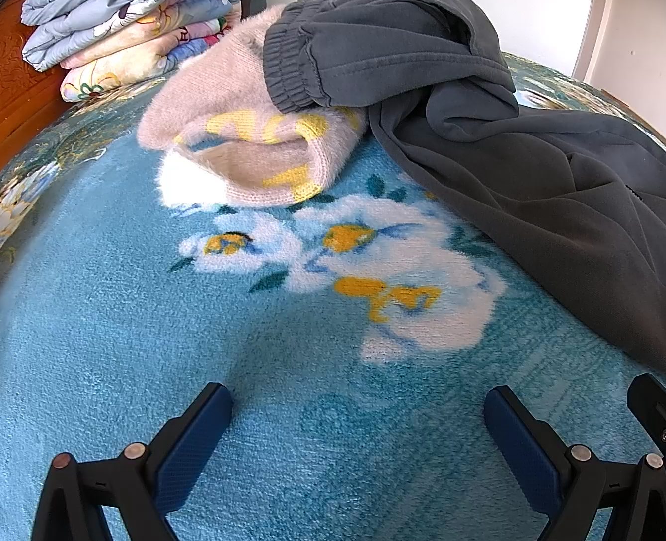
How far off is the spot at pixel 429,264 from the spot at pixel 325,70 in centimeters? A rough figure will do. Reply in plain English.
Somewhere around 12 cm.
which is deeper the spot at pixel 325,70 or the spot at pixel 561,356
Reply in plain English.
Farther: the spot at pixel 325,70
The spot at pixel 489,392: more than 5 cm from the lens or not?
yep
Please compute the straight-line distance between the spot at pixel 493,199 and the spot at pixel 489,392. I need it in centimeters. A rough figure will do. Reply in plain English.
Just about 11 cm.
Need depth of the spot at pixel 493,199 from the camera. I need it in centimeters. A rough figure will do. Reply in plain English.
That's 15 cm.
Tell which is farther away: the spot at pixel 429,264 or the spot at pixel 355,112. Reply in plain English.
It would be the spot at pixel 355,112.
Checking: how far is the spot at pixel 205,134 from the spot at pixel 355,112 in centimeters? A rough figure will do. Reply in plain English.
It comes to 12 cm.
